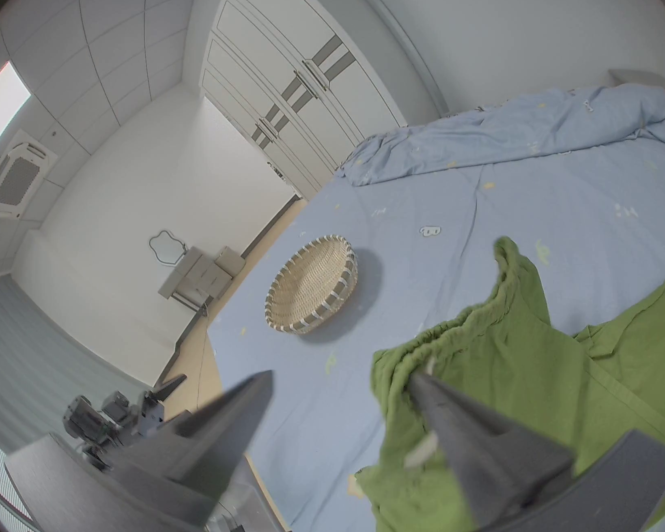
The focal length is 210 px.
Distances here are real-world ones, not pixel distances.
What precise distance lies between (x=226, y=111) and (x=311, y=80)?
1.238 metres

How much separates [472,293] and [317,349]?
330 mm

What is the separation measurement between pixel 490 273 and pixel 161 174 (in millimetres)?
4197

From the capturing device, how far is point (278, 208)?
12.357 ft

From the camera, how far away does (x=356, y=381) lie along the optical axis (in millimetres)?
335

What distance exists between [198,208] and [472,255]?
390.2cm

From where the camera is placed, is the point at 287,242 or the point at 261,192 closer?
the point at 287,242

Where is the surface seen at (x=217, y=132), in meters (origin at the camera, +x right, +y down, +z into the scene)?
(-1.999, -2.310, 3.023)

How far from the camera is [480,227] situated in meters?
0.360

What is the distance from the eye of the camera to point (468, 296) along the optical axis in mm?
300

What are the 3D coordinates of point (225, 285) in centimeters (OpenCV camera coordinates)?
(-183.2, 32.2, 336.5)

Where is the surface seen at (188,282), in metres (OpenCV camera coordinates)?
(-2.472, 0.263, 3.190)

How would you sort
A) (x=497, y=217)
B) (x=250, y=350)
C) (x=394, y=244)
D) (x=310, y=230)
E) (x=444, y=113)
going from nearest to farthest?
(x=497, y=217), (x=394, y=244), (x=250, y=350), (x=310, y=230), (x=444, y=113)

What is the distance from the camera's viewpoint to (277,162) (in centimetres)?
212.0

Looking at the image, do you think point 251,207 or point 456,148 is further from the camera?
point 251,207

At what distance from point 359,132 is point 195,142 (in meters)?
3.210

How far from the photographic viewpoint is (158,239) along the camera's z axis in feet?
9.470

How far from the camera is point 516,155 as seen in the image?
0.381 m

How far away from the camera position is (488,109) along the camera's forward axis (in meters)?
0.537

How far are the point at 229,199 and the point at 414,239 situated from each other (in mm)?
3710

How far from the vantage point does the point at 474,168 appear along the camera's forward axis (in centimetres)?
47.7

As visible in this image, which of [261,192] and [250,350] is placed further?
[261,192]

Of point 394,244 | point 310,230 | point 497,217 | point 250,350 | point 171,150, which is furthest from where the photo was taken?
point 171,150
